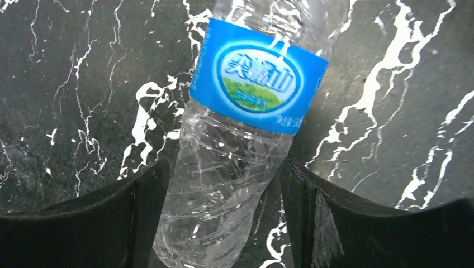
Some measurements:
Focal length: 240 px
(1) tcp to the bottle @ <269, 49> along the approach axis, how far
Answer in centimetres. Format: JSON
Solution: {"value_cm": 1.0}
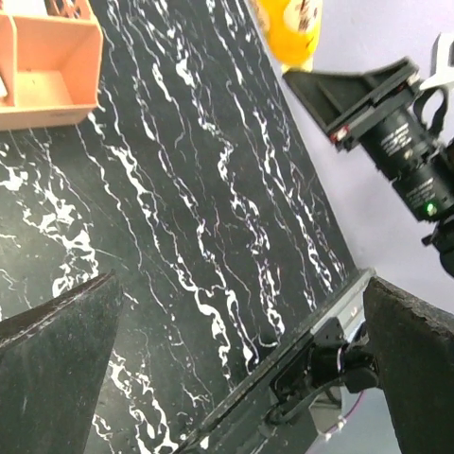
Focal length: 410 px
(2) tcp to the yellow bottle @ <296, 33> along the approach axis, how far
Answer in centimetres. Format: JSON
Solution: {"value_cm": 27.7}
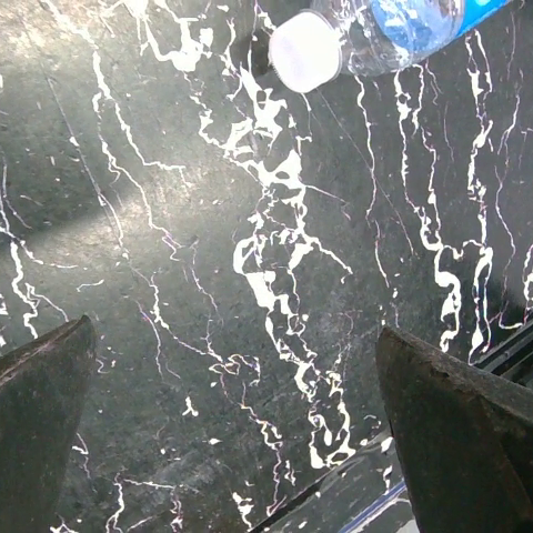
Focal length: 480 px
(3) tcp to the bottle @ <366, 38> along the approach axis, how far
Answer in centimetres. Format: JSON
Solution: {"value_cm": 13.2}
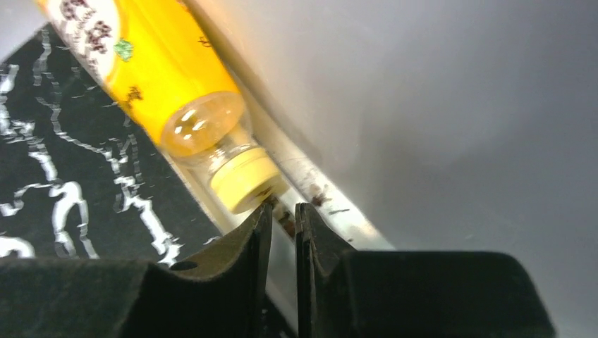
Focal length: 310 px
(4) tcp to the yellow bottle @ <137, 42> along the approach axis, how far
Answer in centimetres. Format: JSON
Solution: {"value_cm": 4.3}
